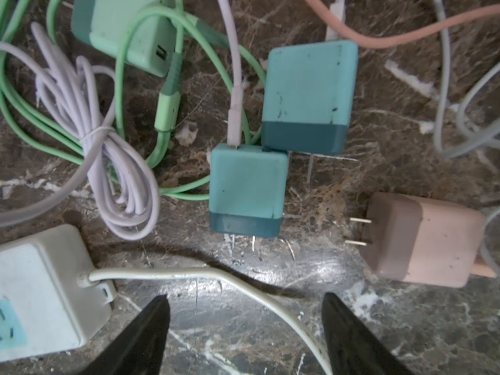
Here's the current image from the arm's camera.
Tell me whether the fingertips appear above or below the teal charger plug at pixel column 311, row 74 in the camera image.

Below

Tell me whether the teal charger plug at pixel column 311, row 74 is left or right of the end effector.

Right

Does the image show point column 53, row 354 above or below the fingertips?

Below

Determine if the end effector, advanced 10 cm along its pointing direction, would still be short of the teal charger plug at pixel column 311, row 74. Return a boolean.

False

